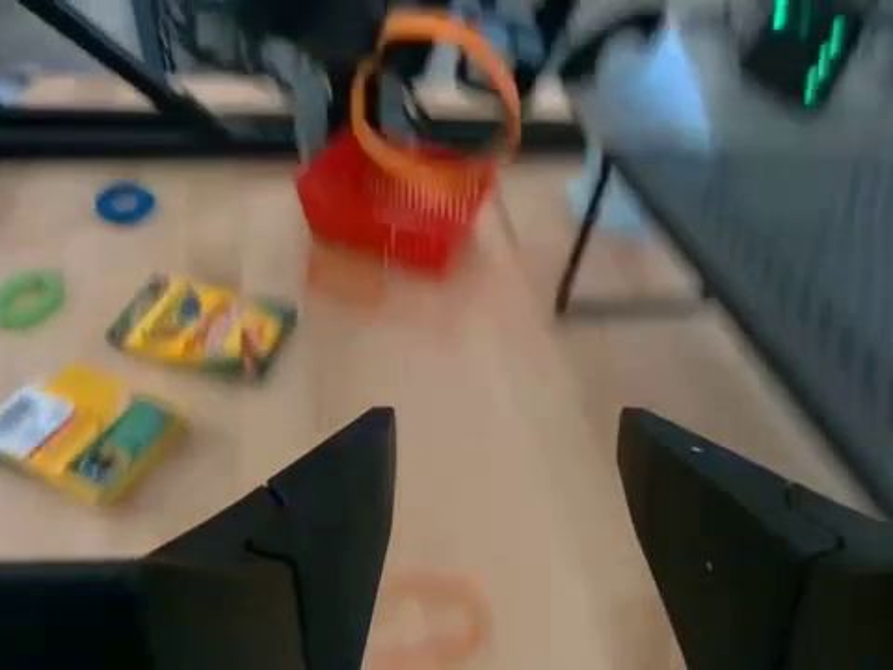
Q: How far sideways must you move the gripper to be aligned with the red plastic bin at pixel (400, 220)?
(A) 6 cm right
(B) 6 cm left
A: (B)
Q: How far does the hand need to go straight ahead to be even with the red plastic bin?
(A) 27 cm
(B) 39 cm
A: (B)
